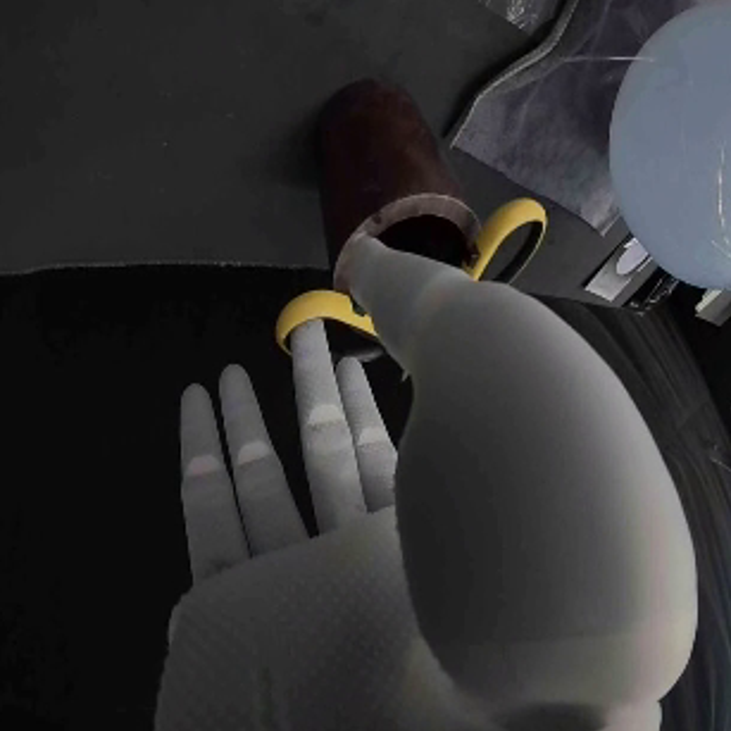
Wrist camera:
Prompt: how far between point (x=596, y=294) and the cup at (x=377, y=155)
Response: 53.1 centimeters

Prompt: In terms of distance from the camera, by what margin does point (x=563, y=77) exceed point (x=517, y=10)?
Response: 3.5 centimeters

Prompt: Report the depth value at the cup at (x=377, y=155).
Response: 15.1 centimeters

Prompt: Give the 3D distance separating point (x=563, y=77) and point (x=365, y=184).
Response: 19.8 centimeters

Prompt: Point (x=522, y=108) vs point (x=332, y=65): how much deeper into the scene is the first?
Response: 3.3 centimeters

